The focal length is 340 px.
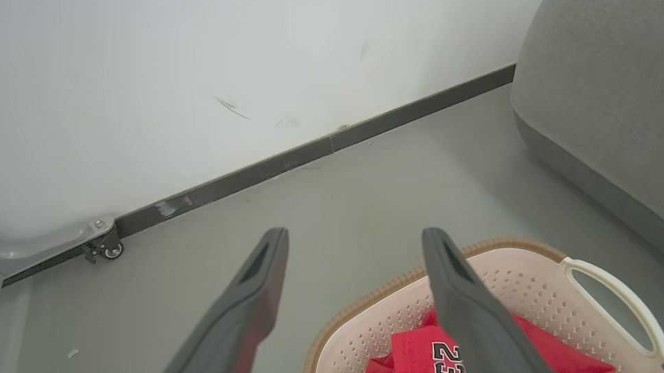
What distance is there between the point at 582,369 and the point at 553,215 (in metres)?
0.322

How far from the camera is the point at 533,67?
1.621 ft

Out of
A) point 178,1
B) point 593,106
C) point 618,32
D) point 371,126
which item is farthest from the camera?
point 371,126

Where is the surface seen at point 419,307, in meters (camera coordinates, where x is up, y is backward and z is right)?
(-0.143, -0.376, 0.103)

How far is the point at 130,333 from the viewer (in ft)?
1.818

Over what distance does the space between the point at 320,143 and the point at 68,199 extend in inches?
19.30

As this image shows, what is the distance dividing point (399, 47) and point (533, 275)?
509 mm

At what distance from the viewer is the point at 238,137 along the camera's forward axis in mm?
688

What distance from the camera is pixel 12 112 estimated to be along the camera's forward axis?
539mm

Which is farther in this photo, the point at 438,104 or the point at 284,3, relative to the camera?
the point at 438,104

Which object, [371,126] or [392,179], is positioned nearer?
[392,179]

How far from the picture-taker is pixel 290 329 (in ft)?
1.641

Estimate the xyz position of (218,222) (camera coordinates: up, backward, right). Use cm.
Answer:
(-7.4, -69.9, -23.0)

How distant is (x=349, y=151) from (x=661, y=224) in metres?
0.564

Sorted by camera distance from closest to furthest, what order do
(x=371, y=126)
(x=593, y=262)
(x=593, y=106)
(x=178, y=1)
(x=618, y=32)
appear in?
(x=618, y=32) < (x=593, y=106) < (x=593, y=262) < (x=178, y=1) < (x=371, y=126)

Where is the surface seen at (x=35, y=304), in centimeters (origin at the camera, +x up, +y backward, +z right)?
(-22.4, -64.0, -56.1)

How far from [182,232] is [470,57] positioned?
730 millimetres

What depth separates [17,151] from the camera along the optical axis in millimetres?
571

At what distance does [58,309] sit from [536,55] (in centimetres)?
92.1

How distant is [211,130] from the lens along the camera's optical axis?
2.173ft

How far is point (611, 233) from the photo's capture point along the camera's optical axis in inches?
19.35

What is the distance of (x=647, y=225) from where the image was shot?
1.321 feet
